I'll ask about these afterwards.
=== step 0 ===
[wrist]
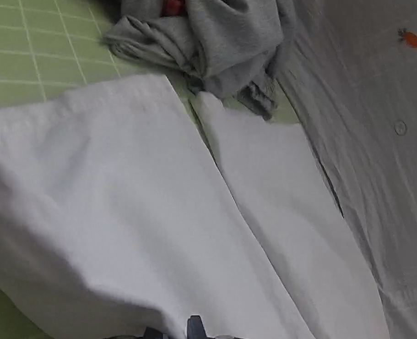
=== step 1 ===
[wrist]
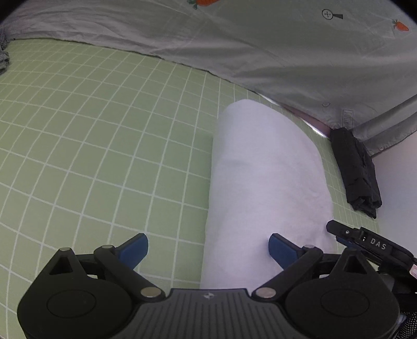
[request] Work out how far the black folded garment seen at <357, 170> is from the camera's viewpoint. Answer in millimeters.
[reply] 438
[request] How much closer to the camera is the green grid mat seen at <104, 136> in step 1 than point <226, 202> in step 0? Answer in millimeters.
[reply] 117
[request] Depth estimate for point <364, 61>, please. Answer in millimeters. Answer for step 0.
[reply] 641
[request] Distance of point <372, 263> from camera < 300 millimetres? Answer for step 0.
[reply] No
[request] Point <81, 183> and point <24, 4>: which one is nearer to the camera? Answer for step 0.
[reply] point <81, 183>
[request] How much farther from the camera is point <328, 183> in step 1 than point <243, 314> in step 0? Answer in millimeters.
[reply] 143
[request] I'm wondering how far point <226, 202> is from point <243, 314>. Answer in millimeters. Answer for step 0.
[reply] 116
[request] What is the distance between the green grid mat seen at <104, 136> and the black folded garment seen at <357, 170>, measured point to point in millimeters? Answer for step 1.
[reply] 603
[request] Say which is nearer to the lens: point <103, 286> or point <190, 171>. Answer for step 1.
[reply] point <103, 286>
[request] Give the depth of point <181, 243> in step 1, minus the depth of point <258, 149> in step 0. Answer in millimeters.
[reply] -258
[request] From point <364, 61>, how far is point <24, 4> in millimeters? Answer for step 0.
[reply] 614
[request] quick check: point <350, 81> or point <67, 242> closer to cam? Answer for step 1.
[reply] point <67, 242>
